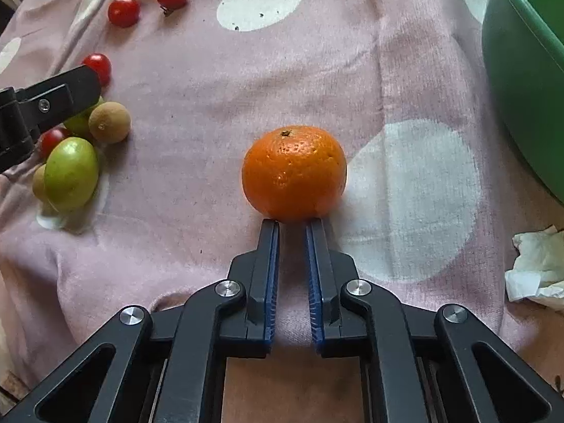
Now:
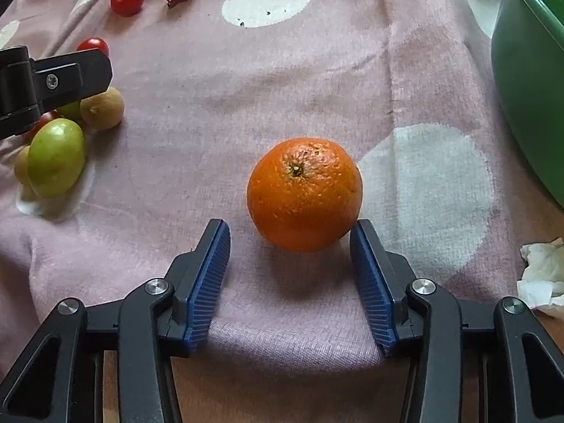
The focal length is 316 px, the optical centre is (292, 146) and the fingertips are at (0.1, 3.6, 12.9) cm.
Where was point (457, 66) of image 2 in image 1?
[444, 60]
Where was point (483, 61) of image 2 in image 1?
[475, 49]
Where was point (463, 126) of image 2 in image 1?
[450, 122]
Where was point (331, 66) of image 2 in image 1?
[324, 65]
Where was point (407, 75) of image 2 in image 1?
[396, 71]
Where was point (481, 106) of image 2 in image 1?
[468, 100]
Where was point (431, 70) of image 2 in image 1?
[420, 64]
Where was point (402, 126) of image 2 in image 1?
[393, 122]
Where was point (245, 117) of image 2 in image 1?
[244, 122]
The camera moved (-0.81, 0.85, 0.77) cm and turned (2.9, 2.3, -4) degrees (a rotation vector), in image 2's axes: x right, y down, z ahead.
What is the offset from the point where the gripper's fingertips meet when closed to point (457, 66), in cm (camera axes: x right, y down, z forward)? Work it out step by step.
In image 1: (444, 60)
Lens distortion: too large to triangulate
Depth by eye: about 12.8 cm
Right of the camera: about 7.6 cm
Down from the camera: about -3.7 cm
From the fingertips = (right, down, depth) - fingertips = (7.6, -3.7, 12.8) - (0.1, 3.6, 12.9) = (7.5, -7.3, -0.1) cm
Would closing now pinch that exact spot? no
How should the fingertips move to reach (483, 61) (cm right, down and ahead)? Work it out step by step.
In image 1: (475, 49)
Lens distortion: too large to triangulate
Depth by eye: about 15.5 cm
Right of the camera: about 11.1 cm
Down from the camera: about -5.0 cm
From the fingertips = (right, down, depth) - fingertips = (11.1, -5.0, 15.5) - (0.1, 3.6, 12.9) = (11.0, -8.6, 2.6) cm
Would closing now pinch that exact spot? no
